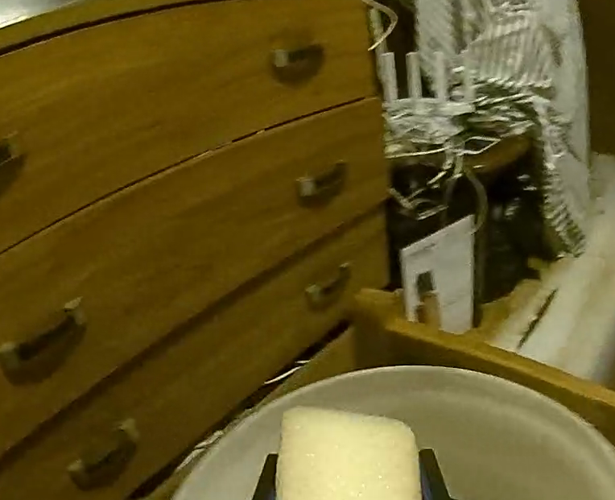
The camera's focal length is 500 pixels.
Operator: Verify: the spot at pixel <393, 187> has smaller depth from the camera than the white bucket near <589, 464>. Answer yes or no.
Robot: No.
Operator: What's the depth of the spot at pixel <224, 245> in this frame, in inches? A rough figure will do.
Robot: 24
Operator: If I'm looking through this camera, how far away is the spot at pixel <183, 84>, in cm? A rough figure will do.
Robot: 54
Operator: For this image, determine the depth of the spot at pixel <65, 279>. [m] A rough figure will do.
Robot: 0.47
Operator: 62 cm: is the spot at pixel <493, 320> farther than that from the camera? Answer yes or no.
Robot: Yes.
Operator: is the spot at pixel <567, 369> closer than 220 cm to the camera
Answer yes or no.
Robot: Yes.
